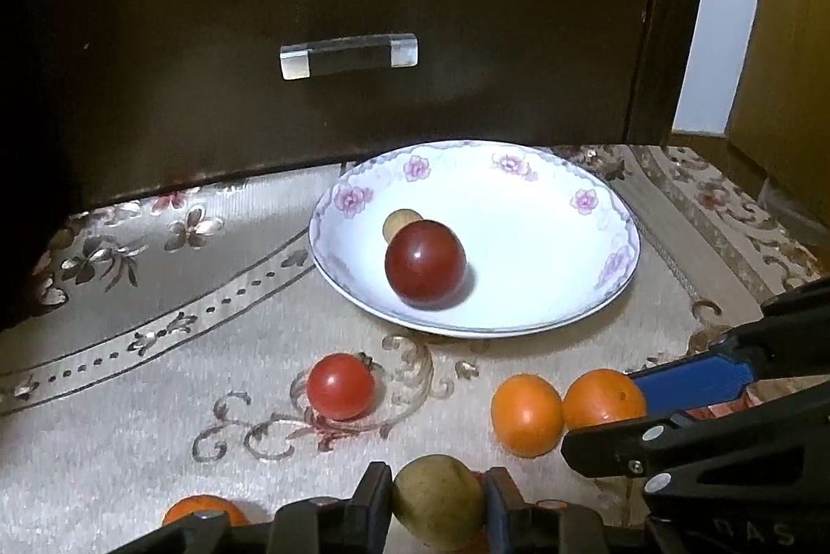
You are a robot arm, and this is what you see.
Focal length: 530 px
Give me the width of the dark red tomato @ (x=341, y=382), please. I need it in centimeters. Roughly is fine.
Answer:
3 centimeters.
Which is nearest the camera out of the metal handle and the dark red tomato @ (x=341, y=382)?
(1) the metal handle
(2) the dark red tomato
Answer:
2
